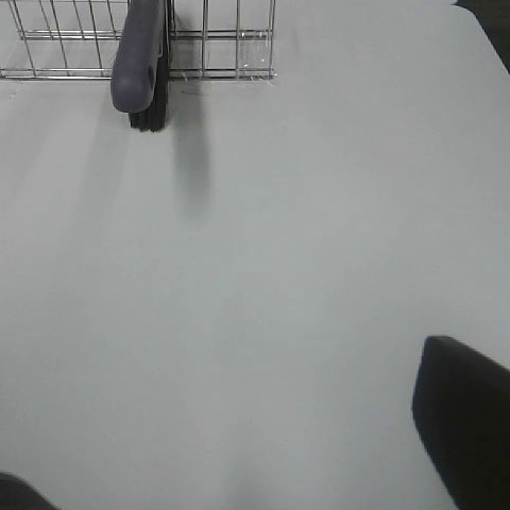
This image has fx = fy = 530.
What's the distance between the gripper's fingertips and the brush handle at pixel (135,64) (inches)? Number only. 11.3
